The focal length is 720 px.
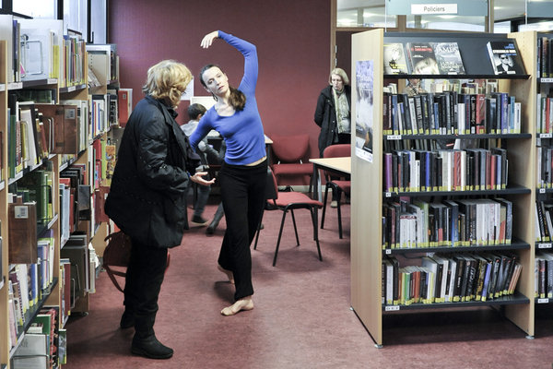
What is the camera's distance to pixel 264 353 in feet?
13.3

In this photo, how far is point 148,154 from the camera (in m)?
3.62

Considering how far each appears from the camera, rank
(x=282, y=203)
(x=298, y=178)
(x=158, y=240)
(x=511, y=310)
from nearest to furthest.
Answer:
(x=158, y=240) → (x=511, y=310) → (x=282, y=203) → (x=298, y=178)

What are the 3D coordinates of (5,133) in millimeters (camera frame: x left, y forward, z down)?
(1011, 2674, -191)

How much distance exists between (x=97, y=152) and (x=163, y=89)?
178 cm

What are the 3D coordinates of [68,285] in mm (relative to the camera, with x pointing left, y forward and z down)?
(1212, 4188, 589)

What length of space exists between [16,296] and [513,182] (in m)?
2.96

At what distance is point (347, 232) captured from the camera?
7.23 metres

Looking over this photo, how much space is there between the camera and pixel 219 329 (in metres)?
4.44

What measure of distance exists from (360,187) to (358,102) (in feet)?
1.72

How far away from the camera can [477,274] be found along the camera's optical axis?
4340 millimetres

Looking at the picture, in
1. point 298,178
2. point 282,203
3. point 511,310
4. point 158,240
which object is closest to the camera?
point 158,240

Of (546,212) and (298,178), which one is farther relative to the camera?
(298,178)

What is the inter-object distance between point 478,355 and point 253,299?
166cm

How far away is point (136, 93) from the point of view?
30.9ft

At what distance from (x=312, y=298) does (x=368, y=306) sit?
2.55ft

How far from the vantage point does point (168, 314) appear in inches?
187

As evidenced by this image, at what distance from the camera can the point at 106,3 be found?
922 cm

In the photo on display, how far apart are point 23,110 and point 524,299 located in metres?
3.04

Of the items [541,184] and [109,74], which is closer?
[541,184]

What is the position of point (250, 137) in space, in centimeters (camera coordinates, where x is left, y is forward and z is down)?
(17, 464, -30)

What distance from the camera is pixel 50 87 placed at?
149 inches

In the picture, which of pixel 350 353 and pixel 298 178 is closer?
pixel 350 353
